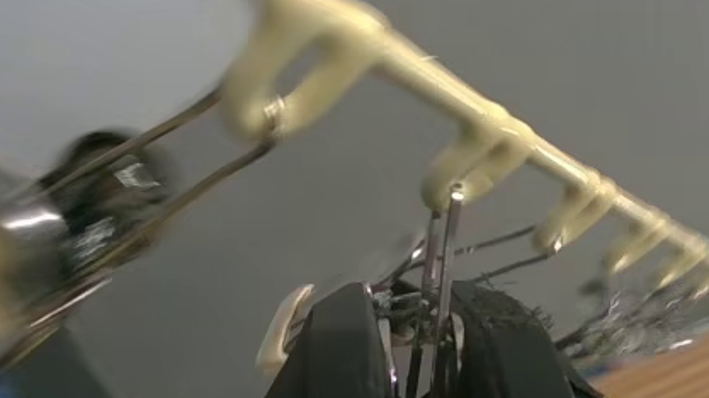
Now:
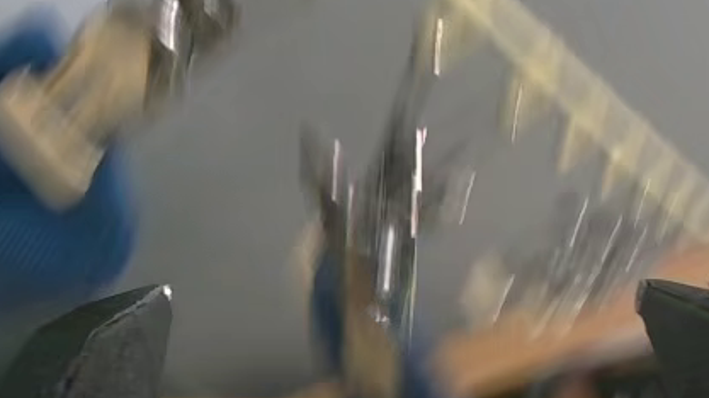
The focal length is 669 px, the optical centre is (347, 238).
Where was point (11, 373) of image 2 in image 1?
on the gripper
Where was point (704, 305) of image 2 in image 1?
on the gripper
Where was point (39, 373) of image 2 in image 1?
on the gripper
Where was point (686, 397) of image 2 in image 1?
on the gripper
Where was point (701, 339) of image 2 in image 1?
on the gripper
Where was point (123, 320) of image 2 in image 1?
on the gripper
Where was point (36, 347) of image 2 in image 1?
on the gripper
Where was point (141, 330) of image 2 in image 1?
on the gripper
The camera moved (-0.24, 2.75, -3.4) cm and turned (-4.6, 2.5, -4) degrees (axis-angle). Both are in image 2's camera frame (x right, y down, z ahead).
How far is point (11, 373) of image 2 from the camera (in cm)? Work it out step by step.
Same point in image 1: it moves with the camera, so can't triangulate
Estimated depth ≈ 7.2 cm
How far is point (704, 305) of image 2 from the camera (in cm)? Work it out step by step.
Same point in image 1: it moves with the camera, so can't triangulate
Estimated depth ≈ 9.0 cm
